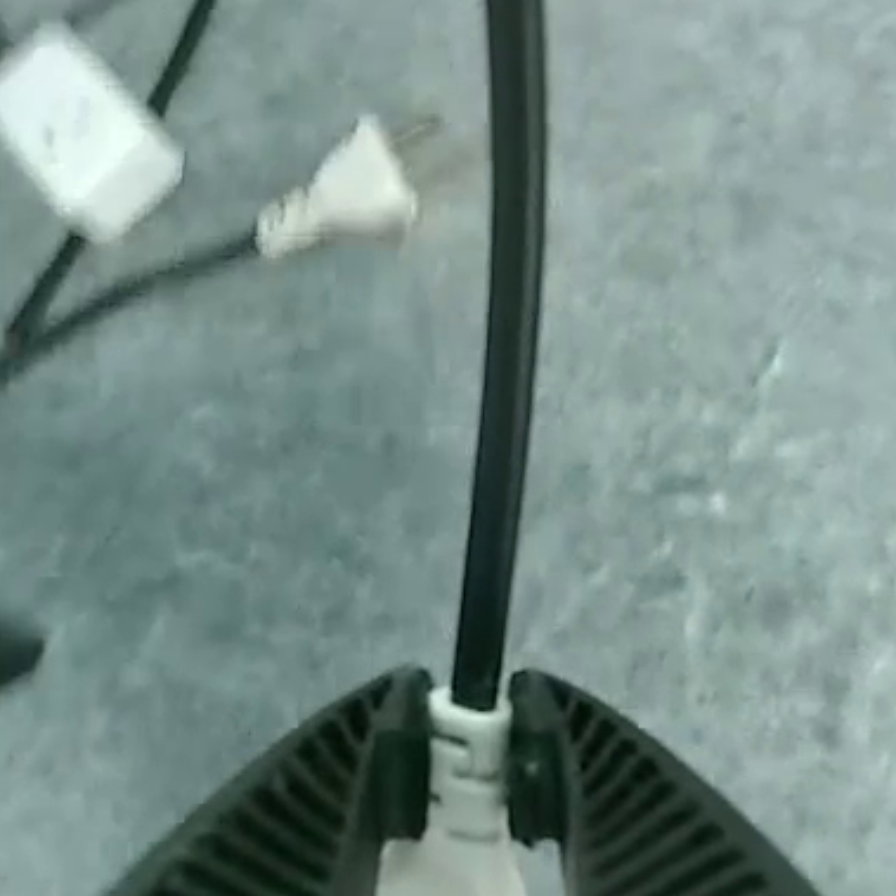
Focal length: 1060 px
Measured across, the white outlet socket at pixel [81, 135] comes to 0.032 meters.
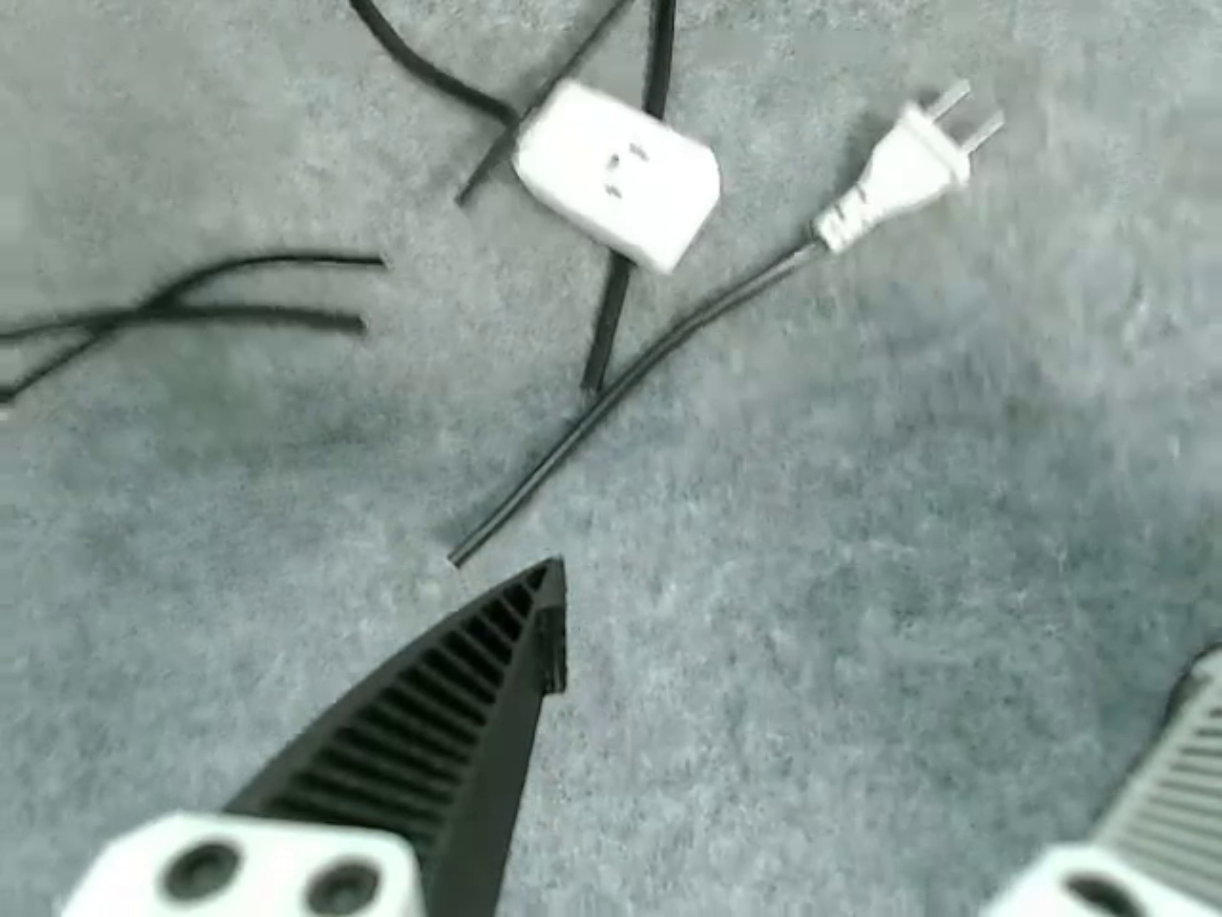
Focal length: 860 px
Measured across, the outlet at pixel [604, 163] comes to 0.032 meters.
